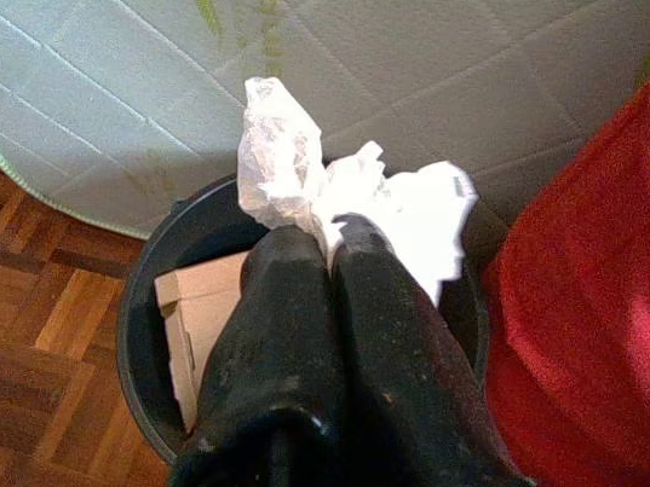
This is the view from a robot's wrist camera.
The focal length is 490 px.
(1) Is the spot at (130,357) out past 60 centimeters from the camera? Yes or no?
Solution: no
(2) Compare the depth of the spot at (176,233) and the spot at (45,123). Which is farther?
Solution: The spot at (45,123) is more distant.
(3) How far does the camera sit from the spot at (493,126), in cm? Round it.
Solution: Somewhere near 35 centimeters.
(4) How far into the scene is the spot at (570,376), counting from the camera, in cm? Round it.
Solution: About 32 centimeters from the camera.
